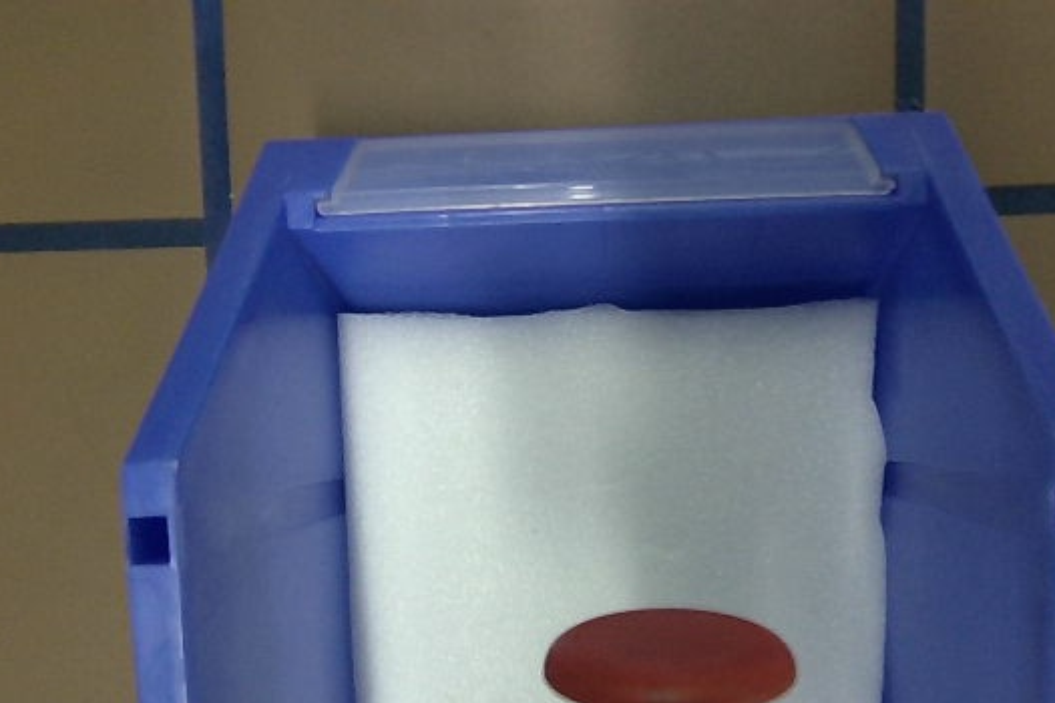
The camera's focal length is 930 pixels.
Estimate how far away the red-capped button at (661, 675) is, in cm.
15.3
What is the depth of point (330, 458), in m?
0.29
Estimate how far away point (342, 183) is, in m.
0.26
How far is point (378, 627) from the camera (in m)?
0.30
